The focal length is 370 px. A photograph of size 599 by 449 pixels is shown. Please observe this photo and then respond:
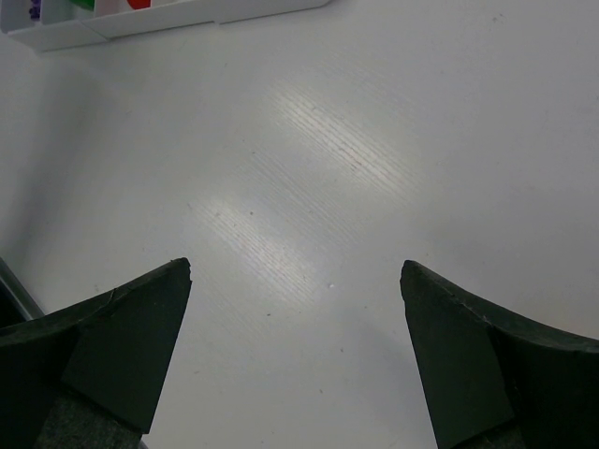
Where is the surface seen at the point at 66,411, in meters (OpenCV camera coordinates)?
(-0.050, 0.039, 0.075)

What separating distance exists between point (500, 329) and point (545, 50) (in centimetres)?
31.2

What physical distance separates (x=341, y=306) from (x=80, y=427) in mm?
274

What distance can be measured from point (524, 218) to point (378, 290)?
134 mm

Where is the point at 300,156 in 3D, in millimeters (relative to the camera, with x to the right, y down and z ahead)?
(-6, -64, 360)

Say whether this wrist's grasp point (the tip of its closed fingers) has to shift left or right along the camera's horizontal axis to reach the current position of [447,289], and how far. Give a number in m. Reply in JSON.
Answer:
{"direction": "right", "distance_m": 0.047}

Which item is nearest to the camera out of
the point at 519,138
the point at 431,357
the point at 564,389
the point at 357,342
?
the point at 564,389

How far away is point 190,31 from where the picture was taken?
410 mm

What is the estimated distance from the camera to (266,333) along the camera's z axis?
0.36 meters

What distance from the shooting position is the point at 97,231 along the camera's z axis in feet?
1.44

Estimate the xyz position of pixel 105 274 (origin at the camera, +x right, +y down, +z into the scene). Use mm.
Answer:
(-239, 62, 432)

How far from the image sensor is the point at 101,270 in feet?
1.43

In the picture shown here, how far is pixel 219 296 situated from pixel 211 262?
3.6 centimetres

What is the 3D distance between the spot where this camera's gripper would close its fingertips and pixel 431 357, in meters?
0.06

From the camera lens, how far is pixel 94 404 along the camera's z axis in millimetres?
85

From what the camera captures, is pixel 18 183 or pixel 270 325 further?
pixel 18 183

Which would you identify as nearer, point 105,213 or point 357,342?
point 357,342

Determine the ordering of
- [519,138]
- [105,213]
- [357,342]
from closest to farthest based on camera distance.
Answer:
[519,138], [357,342], [105,213]

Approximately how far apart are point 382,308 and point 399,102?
186 mm

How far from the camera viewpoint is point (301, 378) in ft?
1.14

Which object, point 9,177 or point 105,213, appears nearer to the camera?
point 105,213

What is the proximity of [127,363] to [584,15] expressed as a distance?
1.269 ft

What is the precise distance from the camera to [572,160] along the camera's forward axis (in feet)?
0.94

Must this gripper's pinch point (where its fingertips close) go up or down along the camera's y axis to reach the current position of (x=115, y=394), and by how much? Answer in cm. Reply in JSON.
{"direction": "down", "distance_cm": 2.6}

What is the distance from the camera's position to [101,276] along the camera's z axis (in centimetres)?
43.4

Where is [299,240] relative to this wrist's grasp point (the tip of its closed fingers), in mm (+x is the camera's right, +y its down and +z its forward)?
(-2, -1, 207)

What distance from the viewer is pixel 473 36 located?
315 millimetres
